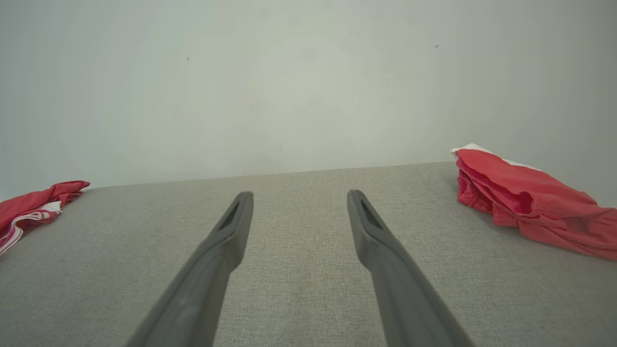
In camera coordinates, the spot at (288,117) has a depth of 60 cm.
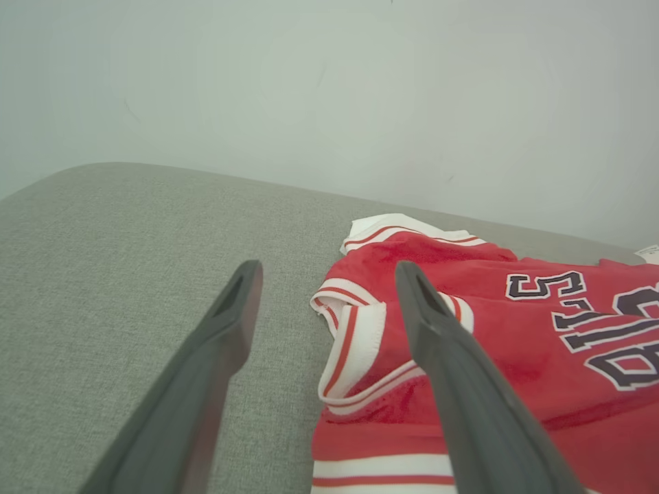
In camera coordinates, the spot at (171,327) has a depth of 21 cm.
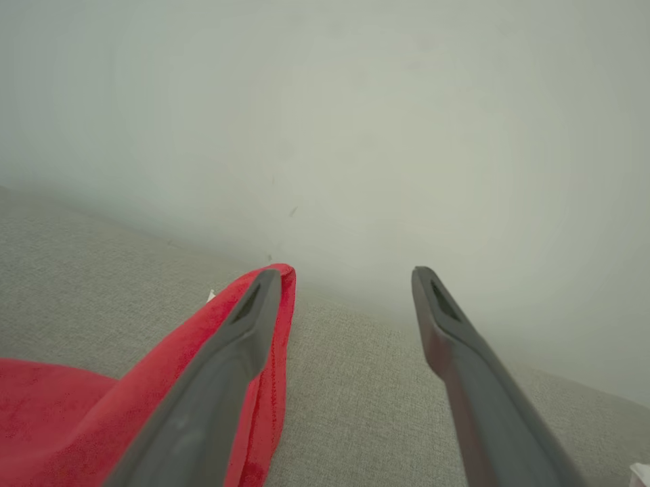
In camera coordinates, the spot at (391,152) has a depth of 39 cm.
